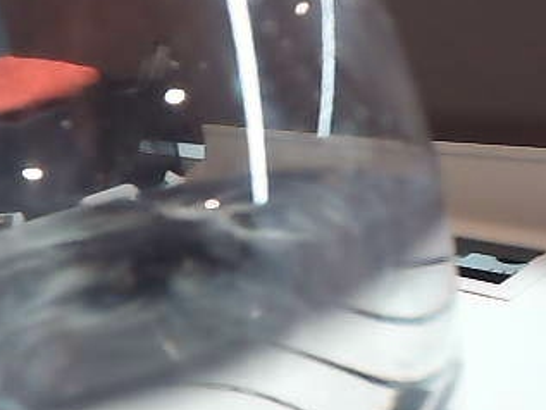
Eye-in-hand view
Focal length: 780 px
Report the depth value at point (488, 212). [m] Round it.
0.53 m

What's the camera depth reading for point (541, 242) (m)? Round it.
0.51 m

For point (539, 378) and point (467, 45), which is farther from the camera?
Point (467, 45)

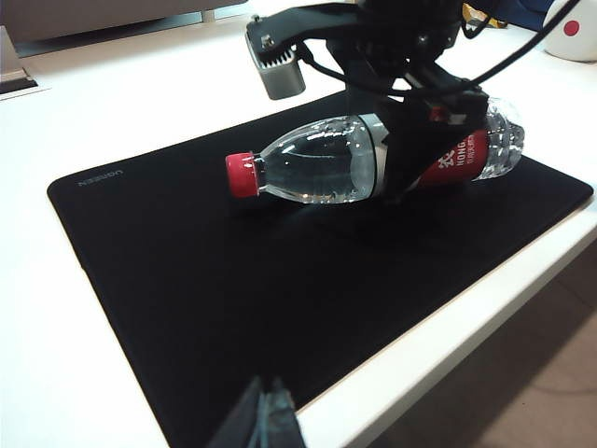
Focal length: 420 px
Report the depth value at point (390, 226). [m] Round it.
0.30 m

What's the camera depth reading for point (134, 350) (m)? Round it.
0.23 m

